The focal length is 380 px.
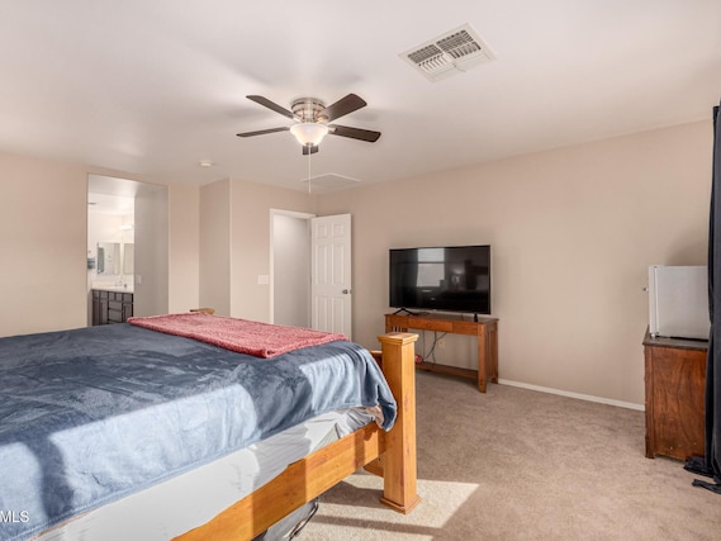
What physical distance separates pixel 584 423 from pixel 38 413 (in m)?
3.51

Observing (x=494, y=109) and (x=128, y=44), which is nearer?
(x=128, y=44)

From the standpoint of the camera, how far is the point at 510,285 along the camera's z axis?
4.15 m

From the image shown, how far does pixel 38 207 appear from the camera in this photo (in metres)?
3.88

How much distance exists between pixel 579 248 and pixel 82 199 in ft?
17.4

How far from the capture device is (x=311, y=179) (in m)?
4.91

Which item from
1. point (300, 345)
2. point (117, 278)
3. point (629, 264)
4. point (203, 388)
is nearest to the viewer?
point (203, 388)

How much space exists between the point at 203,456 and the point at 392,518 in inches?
44.9

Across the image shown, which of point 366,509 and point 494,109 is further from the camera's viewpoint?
point 494,109

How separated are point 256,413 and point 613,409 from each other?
133 inches

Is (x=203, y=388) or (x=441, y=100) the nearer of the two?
(x=203, y=388)

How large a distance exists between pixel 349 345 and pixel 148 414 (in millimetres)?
1041

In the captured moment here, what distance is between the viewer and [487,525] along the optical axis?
1883 millimetres

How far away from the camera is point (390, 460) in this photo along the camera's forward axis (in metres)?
2.01

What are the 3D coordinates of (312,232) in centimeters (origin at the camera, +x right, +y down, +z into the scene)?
(-75, -58, 581)

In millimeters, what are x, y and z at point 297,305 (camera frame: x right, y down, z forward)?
(-1151, 640, 6820)

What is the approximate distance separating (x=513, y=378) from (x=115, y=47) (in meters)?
4.33

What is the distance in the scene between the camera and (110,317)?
6379 mm

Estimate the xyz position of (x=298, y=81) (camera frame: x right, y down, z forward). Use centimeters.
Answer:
(-40, -119, 240)

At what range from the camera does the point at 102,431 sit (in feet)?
3.52

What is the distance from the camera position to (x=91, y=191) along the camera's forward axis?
529 centimetres

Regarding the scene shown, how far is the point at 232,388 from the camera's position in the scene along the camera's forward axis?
140cm

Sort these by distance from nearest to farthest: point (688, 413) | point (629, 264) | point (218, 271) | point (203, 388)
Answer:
point (203, 388) < point (688, 413) < point (629, 264) < point (218, 271)
